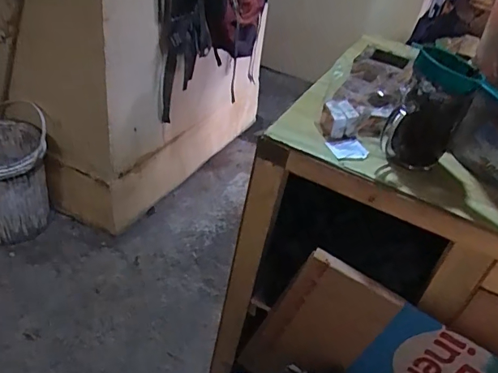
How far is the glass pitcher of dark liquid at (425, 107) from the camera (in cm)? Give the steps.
Endpoints: (455, 54), (403, 167)
Physical span ≈ 15.5 cm
Apparent span = sqrt((455 - 403)^2 + (167 - 54)^2) = 124 px
Focal length ≈ 460 px
Depth = focal length * physical span / apparent span = 460 * 15.5 / 124 = 57.5 cm
